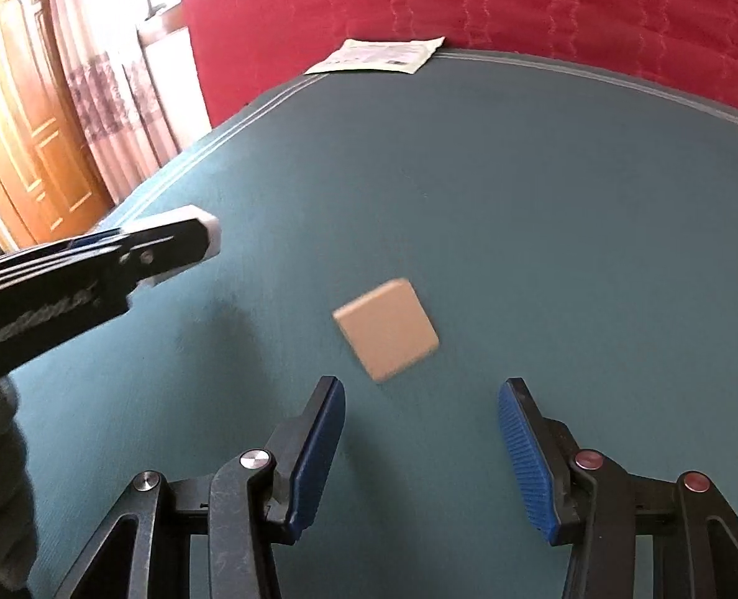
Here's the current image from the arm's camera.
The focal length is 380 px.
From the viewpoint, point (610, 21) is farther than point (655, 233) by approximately 10 cm.
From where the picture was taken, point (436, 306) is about 16 cm away.
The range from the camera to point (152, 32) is 135 cm.
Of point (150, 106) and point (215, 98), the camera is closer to point (215, 98).
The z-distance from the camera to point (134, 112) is 160 cm.
